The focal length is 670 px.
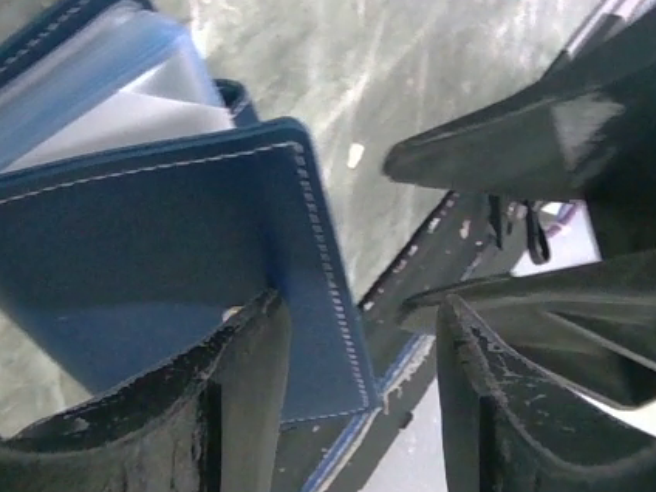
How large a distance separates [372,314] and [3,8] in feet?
0.719

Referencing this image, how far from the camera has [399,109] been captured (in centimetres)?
28.4

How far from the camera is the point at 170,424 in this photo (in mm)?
79

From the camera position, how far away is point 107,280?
13.9cm

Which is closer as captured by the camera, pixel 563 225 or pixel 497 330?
pixel 497 330

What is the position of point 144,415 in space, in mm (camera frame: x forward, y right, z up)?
(83, -22, -20)

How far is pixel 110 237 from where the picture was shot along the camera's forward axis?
13.1 centimetres

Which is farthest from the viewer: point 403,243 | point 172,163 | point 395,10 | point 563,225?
point 563,225

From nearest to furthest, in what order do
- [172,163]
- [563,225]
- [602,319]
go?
[172,163], [602,319], [563,225]

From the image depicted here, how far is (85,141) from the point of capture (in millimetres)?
137

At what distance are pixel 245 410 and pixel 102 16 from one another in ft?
0.332

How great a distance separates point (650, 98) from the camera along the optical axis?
0.604 feet

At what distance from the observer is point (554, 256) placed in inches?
17.40

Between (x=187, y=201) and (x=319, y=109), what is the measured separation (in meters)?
0.125

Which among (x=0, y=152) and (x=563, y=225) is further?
(x=563, y=225)

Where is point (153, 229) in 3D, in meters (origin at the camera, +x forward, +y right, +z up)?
(0.130, -0.033, 0.003)

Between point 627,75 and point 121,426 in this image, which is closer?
point 121,426

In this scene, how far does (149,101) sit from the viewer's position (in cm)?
14.4

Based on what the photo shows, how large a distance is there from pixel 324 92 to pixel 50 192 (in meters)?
0.134

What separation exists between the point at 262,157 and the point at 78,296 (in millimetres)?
53

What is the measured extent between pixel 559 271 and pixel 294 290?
0.230 ft

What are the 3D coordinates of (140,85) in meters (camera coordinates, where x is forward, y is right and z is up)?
(0.144, -0.039, 0.034)

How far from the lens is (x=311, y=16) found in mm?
220
